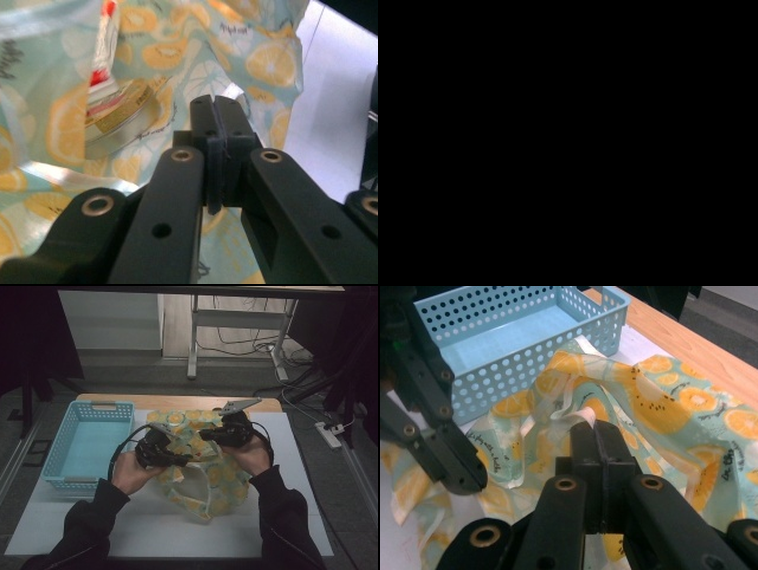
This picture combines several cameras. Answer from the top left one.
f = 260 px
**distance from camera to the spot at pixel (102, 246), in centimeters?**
4.8cm.

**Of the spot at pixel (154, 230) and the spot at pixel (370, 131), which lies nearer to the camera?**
The spot at pixel (154, 230).

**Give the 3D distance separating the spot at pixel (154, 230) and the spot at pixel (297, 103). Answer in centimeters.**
28.8cm.

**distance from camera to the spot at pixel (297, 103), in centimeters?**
29.8cm.

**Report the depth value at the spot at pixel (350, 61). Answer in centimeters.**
35.2cm.

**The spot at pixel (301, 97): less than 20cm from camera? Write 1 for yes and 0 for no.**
0

